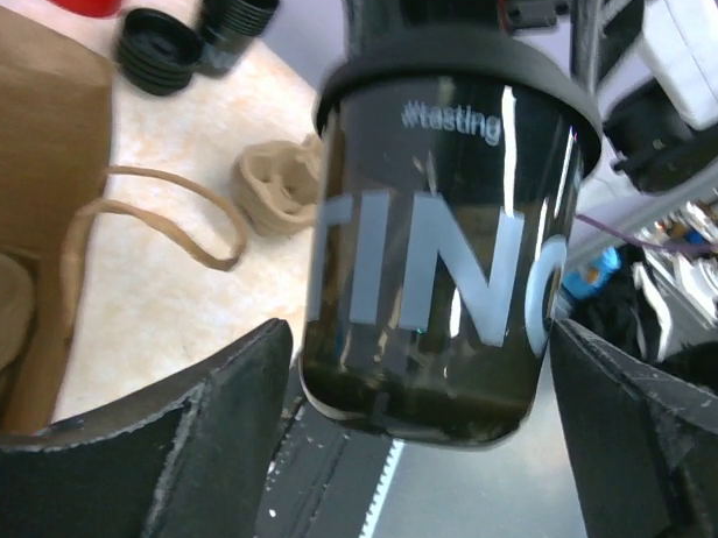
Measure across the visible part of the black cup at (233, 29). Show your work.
Real size ≈ 8.5 cm
Edges: (196, 29), (265, 29)
Size in the image = 265 - 196 = 69 px
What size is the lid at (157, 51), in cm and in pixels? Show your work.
Real size ≈ 9.8 cm
Edges: (144, 91), (170, 15)
Size in the image = √((170 - 144)² + (91 - 15)²) = 80 px
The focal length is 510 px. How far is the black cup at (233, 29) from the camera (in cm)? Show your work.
Distance = focal length × real size / size in the image = 510 × 8.5 / 69 = 62.8 cm
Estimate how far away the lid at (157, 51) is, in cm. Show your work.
Distance = focal length × real size / size in the image = 510 × 9.8 / 80 = 62.5 cm
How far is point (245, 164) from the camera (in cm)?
54.7
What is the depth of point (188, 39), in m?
0.603
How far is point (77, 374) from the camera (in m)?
0.413
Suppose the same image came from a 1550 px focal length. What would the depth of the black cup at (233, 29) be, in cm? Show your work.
Distance = focal length × real size / size in the image = 1550 × 8.5 / 69 = 190.9 cm
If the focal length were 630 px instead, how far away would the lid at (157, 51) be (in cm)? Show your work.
Distance = focal length × real size / size in the image = 630 × 9.8 / 80 = 77.2 cm
